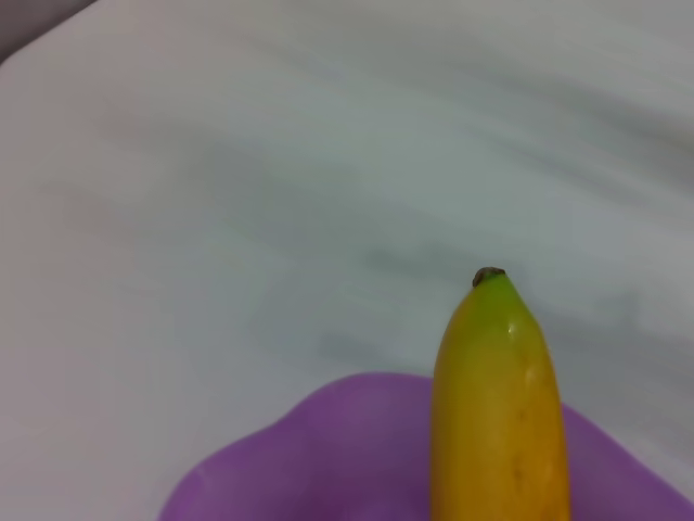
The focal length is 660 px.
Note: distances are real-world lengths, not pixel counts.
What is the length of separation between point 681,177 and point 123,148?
0.285 meters

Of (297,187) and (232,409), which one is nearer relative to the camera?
(232,409)

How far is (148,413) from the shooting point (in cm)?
25.5

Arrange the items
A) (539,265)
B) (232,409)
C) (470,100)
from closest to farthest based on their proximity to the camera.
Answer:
1. (232,409)
2. (539,265)
3. (470,100)

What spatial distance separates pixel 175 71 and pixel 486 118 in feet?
0.576

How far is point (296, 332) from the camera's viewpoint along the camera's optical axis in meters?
0.278

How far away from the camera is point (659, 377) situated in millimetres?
272

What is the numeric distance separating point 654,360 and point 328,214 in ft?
0.510

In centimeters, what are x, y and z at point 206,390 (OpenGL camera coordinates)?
(-5.2, -5.0, -26.1)

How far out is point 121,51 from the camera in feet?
1.262

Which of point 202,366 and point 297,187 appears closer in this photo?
point 202,366

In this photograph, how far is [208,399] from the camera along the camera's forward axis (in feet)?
0.849

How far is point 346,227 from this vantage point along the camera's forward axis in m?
0.312

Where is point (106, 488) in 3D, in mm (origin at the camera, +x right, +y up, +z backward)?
(-83, -80, -238)

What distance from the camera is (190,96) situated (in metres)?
0.363

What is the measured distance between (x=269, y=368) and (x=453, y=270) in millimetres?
95

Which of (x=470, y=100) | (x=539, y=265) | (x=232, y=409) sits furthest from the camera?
(x=470, y=100)

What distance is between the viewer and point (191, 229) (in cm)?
30.8

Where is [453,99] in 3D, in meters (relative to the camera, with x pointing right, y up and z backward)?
(0.064, 0.092, -0.370)

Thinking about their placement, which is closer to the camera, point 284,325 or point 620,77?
point 284,325

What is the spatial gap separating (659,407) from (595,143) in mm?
151

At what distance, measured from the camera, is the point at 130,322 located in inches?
10.95
